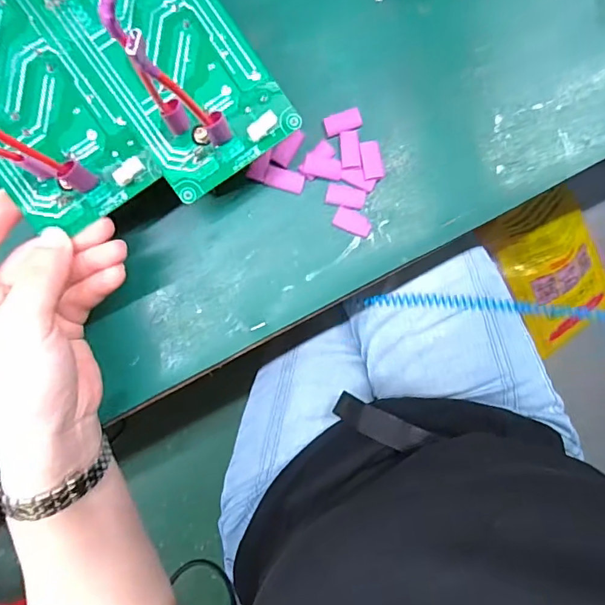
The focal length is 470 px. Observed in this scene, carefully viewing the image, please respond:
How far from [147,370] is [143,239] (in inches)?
3.46

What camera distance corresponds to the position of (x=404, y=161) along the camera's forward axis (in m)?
0.32

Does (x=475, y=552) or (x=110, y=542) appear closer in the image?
(x=475, y=552)

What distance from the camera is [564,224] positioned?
2.477 feet

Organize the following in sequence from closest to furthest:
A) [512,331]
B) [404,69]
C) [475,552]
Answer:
[475,552] < [404,69] < [512,331]

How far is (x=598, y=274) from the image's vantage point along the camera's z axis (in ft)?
2.81

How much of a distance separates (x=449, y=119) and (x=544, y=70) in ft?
0.23

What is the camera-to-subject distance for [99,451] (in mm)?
275

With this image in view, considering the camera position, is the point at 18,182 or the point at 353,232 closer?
the point at 18,182

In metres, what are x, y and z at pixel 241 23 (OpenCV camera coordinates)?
(-0.038, -0.180, 0.312)

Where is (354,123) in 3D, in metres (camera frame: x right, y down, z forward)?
(0.035, -0.116, 0.309)

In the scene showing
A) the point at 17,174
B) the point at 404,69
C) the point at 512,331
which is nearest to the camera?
the point at 17,174

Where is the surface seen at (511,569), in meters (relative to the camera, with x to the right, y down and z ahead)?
(0.088, 0.112, 0.191)

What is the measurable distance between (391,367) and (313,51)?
297 mm

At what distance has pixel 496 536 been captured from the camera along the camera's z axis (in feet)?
0.68

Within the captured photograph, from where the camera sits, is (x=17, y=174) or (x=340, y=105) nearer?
(x=17, y=174)

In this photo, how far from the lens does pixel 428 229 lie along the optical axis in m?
0.31

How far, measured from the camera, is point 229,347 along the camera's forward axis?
1.028 feet

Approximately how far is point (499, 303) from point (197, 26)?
36.7 centimetres

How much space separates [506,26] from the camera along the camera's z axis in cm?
31.2

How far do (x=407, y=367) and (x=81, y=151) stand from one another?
34.1 centimetres

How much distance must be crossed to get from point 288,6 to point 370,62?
0.211 feet

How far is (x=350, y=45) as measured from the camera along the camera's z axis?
31.5cm
